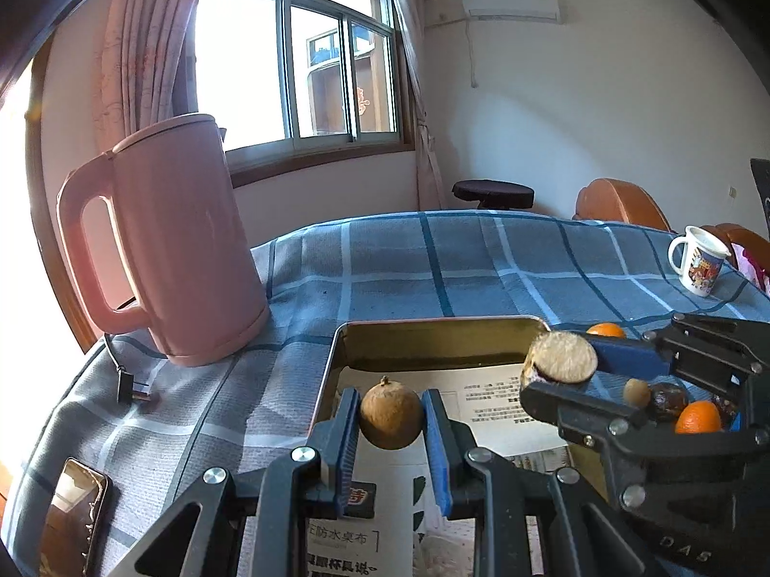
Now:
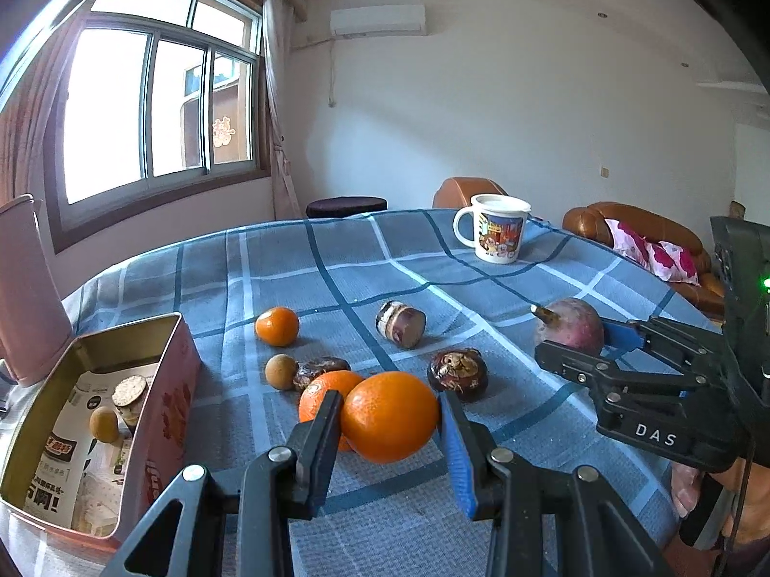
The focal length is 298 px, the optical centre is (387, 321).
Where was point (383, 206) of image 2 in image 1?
[531, 196]
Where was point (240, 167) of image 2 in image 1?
[384, 138]
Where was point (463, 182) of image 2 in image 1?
[617, 186]
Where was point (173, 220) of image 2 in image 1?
[321, 184]
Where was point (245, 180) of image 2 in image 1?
[389, 151]
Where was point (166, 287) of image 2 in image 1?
[417, 264]
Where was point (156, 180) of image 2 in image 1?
[302, 141]
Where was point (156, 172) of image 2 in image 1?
[302, 134]
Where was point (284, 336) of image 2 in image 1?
hidden
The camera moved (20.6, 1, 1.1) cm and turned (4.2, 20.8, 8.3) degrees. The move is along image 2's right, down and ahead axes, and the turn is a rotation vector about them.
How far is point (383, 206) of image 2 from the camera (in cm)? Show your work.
Match in image 1: (531, 196)
Lens distortion: too large to triangulate
Depth ≈ 206.3 cm
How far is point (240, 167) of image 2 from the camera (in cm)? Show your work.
Match in image 1: (384, 138)
Lens distortion: too large to triangulate
Depth ≈ 178.1 cm
